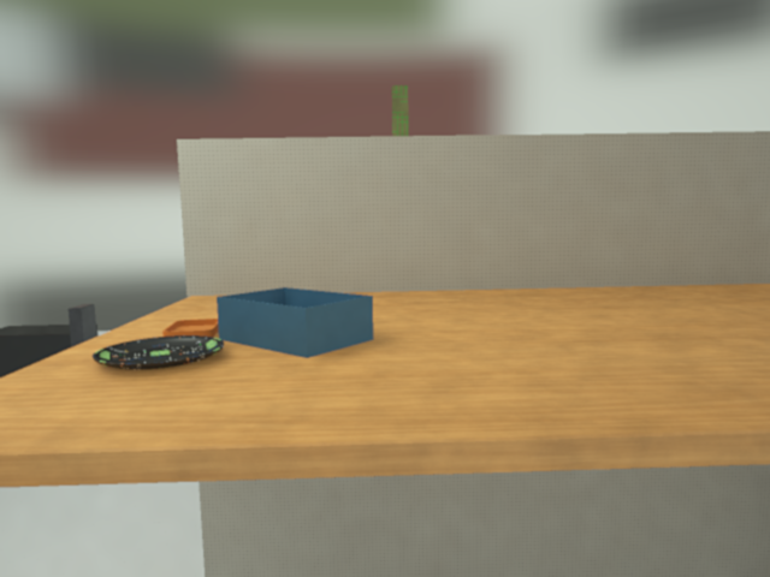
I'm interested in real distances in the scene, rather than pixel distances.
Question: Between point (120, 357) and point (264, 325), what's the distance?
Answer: 18.7 centimetres

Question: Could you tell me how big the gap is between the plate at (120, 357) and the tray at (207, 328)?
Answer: 3.9 centimetres

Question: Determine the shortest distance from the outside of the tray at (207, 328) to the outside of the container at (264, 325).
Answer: 2.1 centimetres

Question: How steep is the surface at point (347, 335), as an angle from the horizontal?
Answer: 90°

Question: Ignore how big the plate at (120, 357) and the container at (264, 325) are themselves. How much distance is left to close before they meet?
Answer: 3.6 centimetres

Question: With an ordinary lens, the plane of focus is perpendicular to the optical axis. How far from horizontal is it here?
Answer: 83°

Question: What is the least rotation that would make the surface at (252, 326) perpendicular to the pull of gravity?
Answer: 90°

